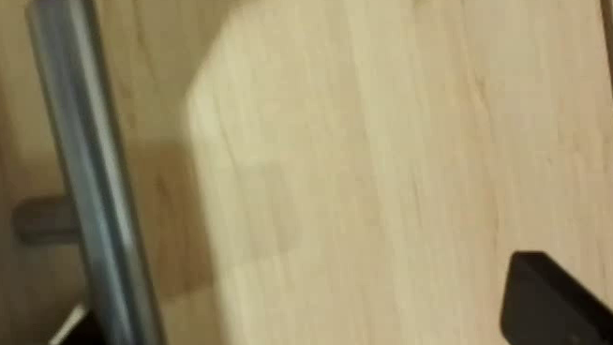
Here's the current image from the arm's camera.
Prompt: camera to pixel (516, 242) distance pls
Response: 33.1cm

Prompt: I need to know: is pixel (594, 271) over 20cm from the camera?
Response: yes

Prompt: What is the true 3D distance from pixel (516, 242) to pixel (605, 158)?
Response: 9.6cm

